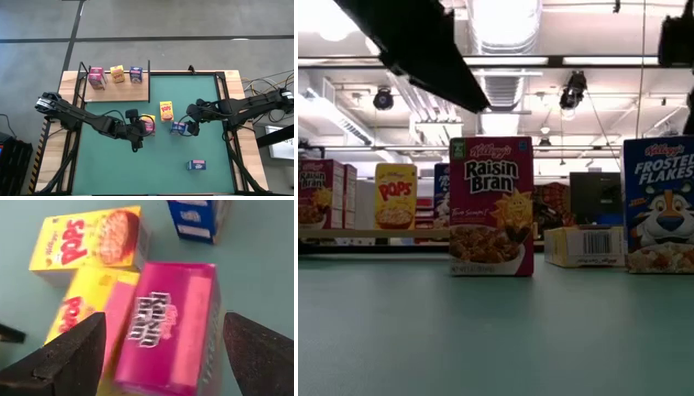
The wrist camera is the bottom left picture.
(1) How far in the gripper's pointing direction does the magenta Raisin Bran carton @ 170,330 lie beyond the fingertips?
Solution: About 0.9 in along the axis.
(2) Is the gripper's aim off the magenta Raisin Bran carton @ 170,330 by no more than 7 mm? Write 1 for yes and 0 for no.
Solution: 0
